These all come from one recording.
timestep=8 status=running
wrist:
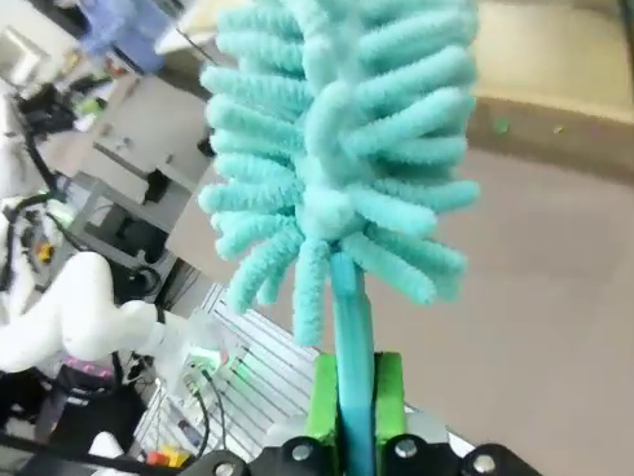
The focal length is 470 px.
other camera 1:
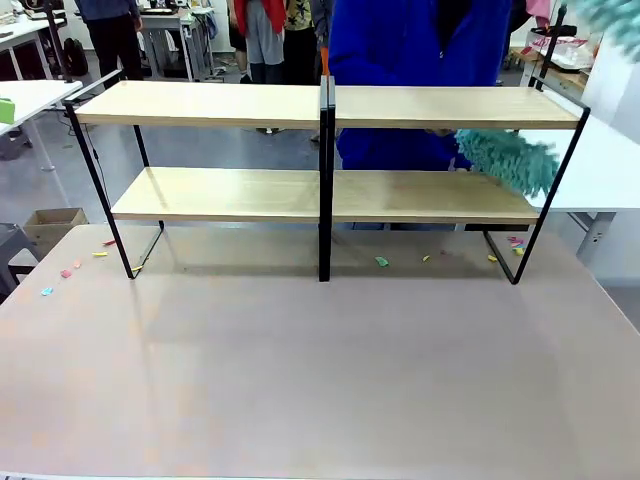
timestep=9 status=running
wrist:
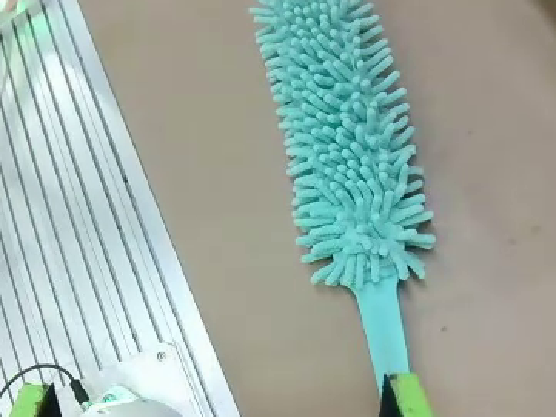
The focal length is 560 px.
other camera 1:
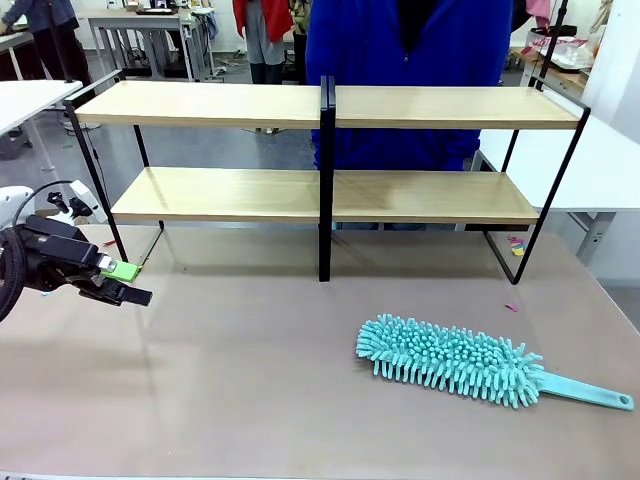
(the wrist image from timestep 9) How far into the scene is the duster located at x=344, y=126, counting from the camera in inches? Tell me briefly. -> Its depth is about 18.1 inches.
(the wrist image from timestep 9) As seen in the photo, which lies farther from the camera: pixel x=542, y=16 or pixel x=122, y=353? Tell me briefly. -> Pixel x=122, y=353 is the more distant one.
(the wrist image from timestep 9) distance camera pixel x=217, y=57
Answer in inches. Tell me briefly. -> 21.1 inches from the camera.
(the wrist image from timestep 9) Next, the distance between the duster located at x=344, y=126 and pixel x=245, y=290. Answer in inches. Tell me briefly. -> That's roughly 6.4 inches.
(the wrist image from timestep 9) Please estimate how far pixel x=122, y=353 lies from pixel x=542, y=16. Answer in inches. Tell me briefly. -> approx 23.5 inches
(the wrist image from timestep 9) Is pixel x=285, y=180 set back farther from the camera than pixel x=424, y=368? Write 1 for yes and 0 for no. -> 1
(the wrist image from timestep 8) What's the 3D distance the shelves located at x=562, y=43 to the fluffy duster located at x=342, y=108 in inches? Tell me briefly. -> 23.3 inches or so.
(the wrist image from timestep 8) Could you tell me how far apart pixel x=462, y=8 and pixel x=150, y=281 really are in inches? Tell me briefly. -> I'd say 104.5 inches.
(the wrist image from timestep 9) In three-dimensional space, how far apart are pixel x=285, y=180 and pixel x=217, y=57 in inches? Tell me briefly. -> 5.8 inches
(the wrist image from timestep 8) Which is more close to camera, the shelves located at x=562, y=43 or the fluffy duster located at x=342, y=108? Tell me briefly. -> The fluffy duster.
